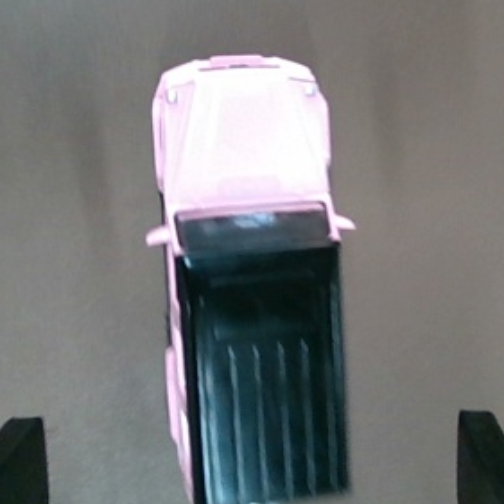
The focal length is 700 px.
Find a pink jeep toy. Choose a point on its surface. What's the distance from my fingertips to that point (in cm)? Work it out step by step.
Where the fingertips would meet: at (256, 428), depth ≈ 16.4 cm
Pink jeep toy: at (252, 228), depth ≈ 15.3 cm
Forward = object depth - fingertip depth = 15.3 - 16.4 = -1.1 cm
Right of the fingertips ≈ 0.0 cm
Down from the fingertips ≈ -4.8 cm
Distance = sqrt(forward^2 + right^2 + down^2) = sqrt((-1.1)^2 + 0.0^2 + (-4.8)^2) = 4.9 cm
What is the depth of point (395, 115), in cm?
23.2
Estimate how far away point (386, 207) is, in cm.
23.3
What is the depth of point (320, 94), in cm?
22.3
